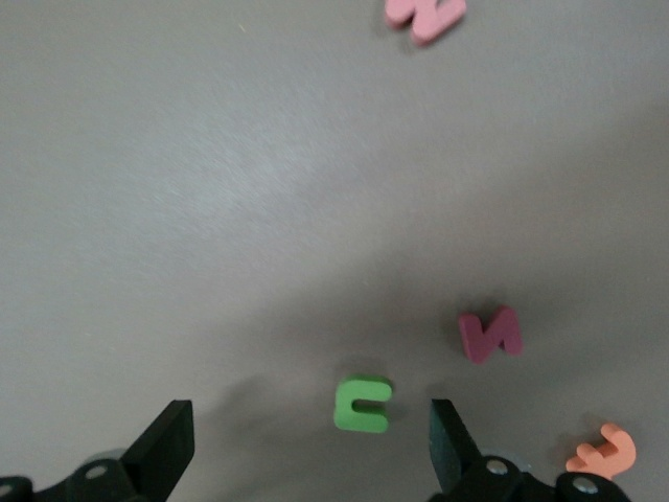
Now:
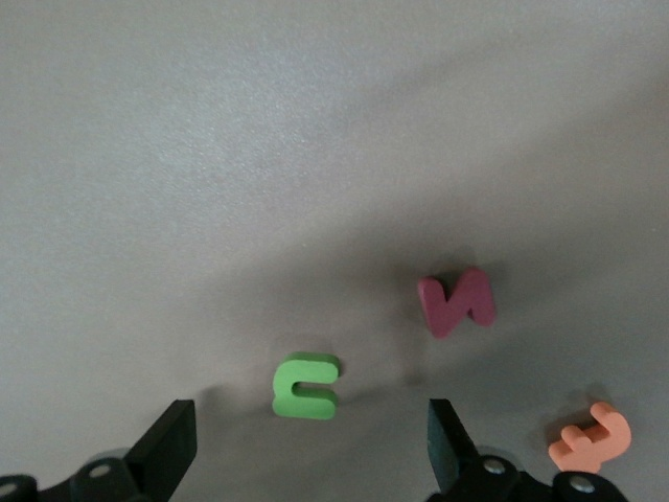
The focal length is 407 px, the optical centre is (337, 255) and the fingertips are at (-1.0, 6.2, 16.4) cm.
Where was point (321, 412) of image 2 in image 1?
[376, 426]
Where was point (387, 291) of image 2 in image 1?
[432, 323]
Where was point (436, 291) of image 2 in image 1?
[475, 324]
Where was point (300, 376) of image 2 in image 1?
[359, 394]
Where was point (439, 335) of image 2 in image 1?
[476, 361]
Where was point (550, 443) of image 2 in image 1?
[567, 459]
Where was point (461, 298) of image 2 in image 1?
[495, 331]
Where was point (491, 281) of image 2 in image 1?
[519, 318]
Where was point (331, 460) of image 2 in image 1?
[382, 470]
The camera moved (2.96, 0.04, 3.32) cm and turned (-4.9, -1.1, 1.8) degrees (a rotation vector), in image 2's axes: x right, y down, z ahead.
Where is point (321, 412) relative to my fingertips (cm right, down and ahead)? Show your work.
Match in image 1: (376, 426)
Lens distortion: small
Corrected for the turn = (376, 426) rotated by (4.9, 1.1, -1.8) degrees = (387, 385)
Disparity in x = 387 - 321 = 66 px
Pixels from centre = 387 - 337 = 50 px
Depth = (focal length * move right - pixels from centre * move ahead) / disparity = (407 * 2.96 - 50 * 3.32) / 66 = (1204.72 - 166) / 66 = 1038.72 / 66 = 15.7 cm
Right of the camera = (x - centre x) * depth / focal length = (321 - 337) * 15.7 / 407 = -0.6 cm
Down from the camera = (y - centre y) * depth / focal length = (412 - 255) * 15.7 / 407 = 6.1 cm
From the fingertips = (right, down, depth) - fingertips = (-0.6, 6.1, 15.7) - (-1.0, 6.2, 16.4) = (0.4, -0.1, -0.7) cm
Is that point where the fingertips would close? yes
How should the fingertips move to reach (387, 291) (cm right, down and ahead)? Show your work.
Match in image 1: (432, 323)
Lens distortion: small
Corrected for the turn = (432, 323) rotated by (4.9, 1.1, -1.8) degrees = (441, 285)
Disparity in x = 441 - 387 = 54 px
Pixels from centre = 441 - 337 = 104 px
Depth = (focal length * move right - pixels from centre * move ahead) / disparity = (407 * 2.96 - 104 * 3.32) / 54 = (1204.72 - 345.28) / 54 = 859.44 / 54 = 15.9 cm
Right of the camera = (x - centre x) * depth / focal length = (387 - 337) * 15.9 / 407 = 2.0 cm
Down from the camera = (y - centre y) * depth / focal length = (291 - 255) * 15.9 / 407 = 1.4 cm
From the fingertips = (right, down, depth) - fingertips = (2.0, 1.4, 15.9) - (-1.0, 6.2, 16.4) = (3.0, -4.8, -0.5) cm
Is that point where the fingertips would close? no
